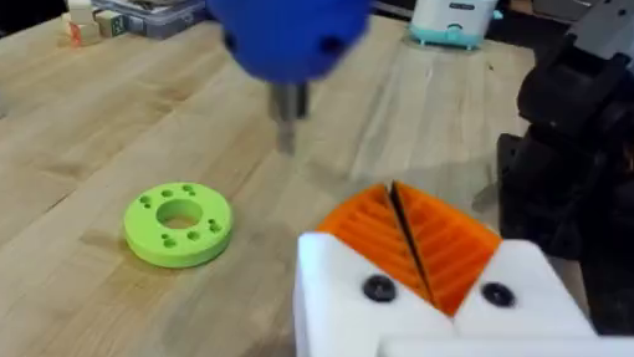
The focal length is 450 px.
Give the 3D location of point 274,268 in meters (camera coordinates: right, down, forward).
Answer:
(-0.035, 0.072, 0.362)

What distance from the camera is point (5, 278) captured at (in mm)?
313

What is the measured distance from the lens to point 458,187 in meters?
0.491

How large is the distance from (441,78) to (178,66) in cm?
39.8

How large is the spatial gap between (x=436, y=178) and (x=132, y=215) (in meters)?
0.314

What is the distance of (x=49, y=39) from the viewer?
0.639 meters

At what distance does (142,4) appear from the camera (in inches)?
27.37

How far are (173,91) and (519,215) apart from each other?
16.53 inches

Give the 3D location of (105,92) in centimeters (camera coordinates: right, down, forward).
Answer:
(-26.1, -10.6, 53.9)

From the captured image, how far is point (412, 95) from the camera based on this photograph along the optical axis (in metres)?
0.658

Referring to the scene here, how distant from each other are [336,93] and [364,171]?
17.7 cm

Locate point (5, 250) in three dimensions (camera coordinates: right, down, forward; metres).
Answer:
(-0.240, 0.056, 0.332)

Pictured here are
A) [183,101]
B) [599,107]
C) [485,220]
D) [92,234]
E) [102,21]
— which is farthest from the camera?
[102,21]

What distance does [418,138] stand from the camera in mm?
560

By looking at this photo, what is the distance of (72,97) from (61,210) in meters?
0.206

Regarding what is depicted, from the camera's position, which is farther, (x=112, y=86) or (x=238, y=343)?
(x=112, y=86)

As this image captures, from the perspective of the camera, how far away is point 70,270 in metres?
0.327

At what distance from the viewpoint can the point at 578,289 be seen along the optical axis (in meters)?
0.396

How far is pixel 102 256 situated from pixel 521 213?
0.380 m

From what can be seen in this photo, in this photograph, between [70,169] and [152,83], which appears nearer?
[70,169]

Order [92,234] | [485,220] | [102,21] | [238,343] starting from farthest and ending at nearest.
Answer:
[102,21] > [485,220] > [92,234] > [238,343]

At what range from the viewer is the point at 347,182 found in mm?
469

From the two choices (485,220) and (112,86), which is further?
(112,86)
